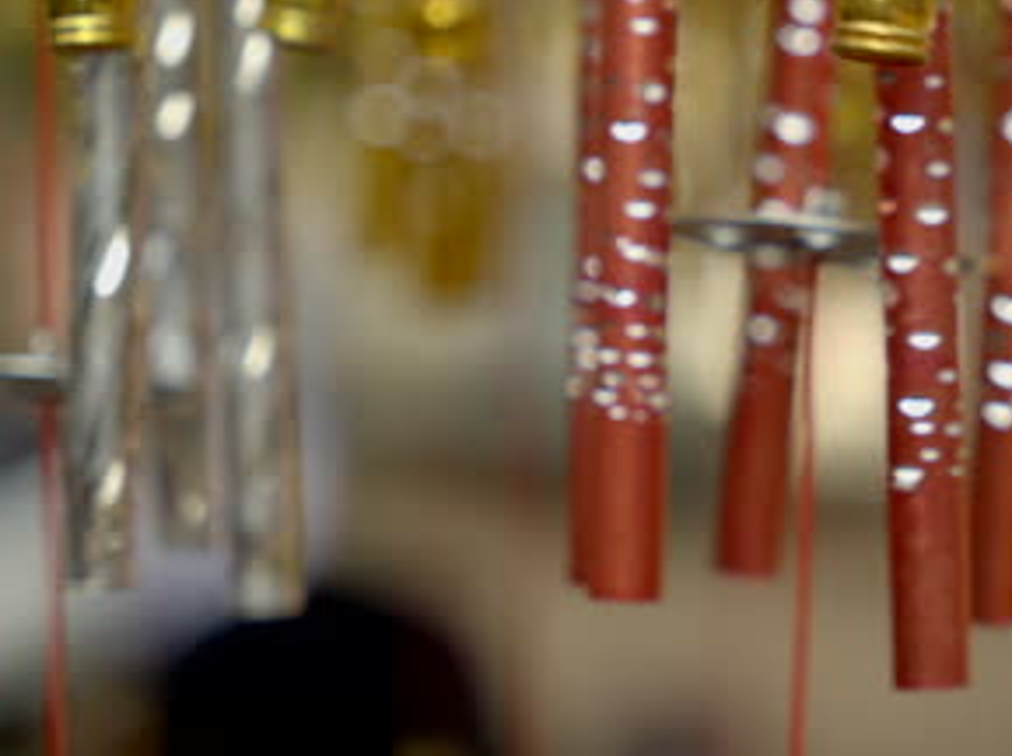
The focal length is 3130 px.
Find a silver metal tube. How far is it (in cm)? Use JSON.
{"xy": [99, 327], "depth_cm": 43.0}
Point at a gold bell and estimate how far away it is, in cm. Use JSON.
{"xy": [887, 5], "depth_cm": 39.6}
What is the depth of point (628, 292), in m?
0.431
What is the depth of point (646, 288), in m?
0.432
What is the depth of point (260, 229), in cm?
46.8
